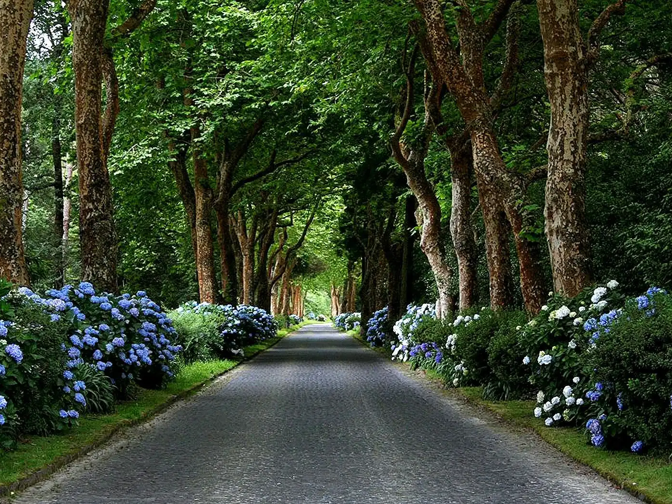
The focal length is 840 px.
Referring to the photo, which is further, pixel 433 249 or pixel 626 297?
pixel 433 249

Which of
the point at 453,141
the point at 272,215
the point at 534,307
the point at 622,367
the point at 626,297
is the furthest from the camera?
the point at 272,215

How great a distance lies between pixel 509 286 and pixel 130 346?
7.95 metres

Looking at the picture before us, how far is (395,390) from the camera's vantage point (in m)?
16.7

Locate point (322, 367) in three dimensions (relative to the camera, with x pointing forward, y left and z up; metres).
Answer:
(23.45, 0.38, -3.24)

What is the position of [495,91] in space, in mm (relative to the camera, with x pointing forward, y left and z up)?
(16973, -3231, 3250)

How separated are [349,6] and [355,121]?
669 cm

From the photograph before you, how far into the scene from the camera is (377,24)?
1853 cm

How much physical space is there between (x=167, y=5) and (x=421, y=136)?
7416 millimetres

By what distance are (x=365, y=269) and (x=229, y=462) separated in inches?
1440

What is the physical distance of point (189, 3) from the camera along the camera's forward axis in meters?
21.0

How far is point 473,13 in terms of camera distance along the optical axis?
1847 cm

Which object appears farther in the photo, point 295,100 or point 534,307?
point 295,100

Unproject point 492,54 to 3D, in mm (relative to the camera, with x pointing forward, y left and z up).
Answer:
(20940, -3902, 4945)

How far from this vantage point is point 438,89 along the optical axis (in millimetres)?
19820

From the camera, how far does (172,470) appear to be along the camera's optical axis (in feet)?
26.9

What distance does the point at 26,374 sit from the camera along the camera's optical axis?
8.32 m

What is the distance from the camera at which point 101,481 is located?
7621 millimetres

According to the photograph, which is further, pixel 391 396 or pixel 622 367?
pixel 391 396

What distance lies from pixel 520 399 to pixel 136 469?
7.40 m

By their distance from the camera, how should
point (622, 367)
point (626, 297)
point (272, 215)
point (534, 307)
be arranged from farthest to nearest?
point (272, 215) > point (534, 307) > point (626, 297) > point (622, 367)

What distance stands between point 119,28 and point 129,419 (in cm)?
766

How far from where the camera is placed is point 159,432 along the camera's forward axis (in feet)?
35.6
